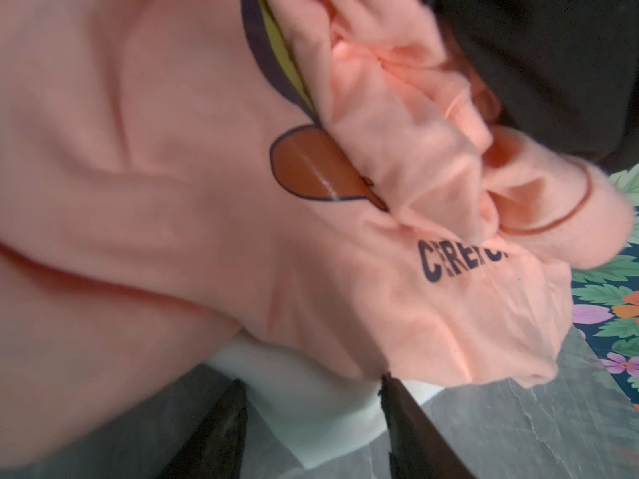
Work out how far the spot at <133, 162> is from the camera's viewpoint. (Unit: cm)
The camera is 6.3cm from the spot at <133, 162>.
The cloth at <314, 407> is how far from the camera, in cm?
The cloth at <314, 407> sits about 9.2cm away.
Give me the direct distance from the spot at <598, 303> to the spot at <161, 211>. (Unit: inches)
Just about 18.6in.
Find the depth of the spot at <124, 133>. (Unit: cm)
6.3cm, roughly.
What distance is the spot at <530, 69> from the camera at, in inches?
It's 3.0in away.
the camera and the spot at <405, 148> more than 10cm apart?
No.
